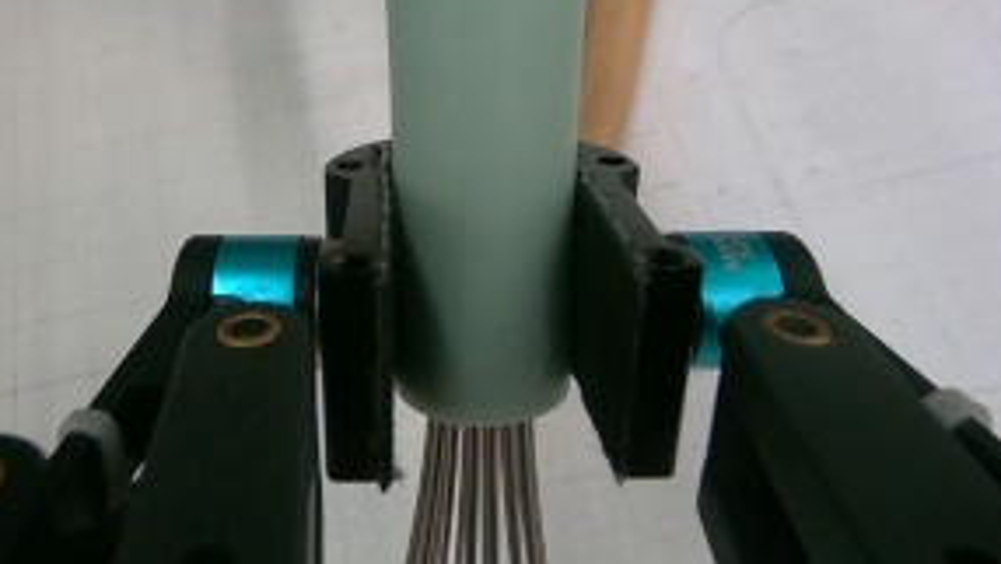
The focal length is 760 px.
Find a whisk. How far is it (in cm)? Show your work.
Pixel: (474, 555)
Opposite edges: (418, 509), (540, 509)
Span in pixels = 540 − 418 = 122 px
True span ≈ 1.5 cm
Depth = focal length × true span / span in pixels = 760 × 1.5 / 122 = 9.3 cm
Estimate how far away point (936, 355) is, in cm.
22.0
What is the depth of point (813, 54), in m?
0.269
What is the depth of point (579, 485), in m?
0.209
